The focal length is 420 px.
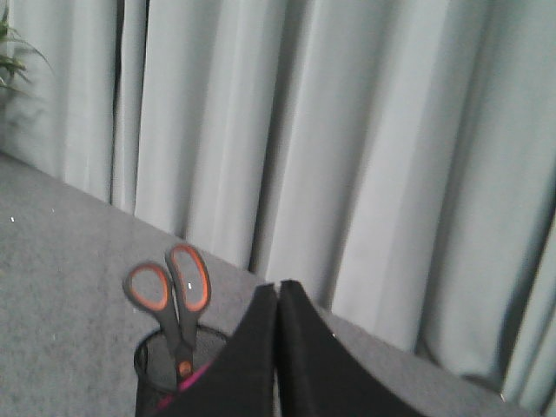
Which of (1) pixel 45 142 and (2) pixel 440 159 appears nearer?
(2) pixel 440 159

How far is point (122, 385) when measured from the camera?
0.447m

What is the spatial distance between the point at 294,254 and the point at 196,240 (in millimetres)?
218

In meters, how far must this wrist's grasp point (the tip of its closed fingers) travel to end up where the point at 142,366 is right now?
0.287

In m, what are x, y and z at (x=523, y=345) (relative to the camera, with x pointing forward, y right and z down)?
(0.534, 0.301, 0.181)

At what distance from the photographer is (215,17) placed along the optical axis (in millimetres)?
679

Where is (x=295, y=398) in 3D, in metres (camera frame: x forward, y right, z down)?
(0.066, 0.002, 0.031)

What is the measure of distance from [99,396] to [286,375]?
42.2cm

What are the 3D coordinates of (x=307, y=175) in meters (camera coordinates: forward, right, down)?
(0.604, 0.038, -0.034)

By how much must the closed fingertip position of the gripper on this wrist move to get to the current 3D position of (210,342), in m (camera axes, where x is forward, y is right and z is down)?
(0.283, -0.067, 0.103)

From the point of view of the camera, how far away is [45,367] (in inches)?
17.73

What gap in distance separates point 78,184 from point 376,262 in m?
0.652

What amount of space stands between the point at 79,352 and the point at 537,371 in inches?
21.67

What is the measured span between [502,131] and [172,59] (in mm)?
491

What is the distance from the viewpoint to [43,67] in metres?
0.864

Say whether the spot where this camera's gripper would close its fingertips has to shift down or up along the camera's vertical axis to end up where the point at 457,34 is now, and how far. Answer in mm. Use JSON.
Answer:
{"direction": "up", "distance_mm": 216}

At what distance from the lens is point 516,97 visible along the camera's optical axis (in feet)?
1.651

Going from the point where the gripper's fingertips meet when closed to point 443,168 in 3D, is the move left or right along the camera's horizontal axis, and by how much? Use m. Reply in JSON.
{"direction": "right", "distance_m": 0.200}

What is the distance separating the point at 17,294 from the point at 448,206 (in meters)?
0.568

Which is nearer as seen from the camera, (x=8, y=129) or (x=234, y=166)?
(x=234, y=166)

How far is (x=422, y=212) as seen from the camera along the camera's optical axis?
0.540m

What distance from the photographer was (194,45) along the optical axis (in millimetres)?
684

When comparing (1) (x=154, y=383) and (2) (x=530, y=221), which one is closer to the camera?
(1) (x=154, y=383)

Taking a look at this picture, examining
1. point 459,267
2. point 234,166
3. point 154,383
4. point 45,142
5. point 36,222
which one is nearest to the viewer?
point 154,383

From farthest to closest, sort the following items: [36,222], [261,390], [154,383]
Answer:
[36,222] → [154,383] → [261,390]

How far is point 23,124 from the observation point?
37.02 inches

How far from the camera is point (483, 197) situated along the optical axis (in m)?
0.542
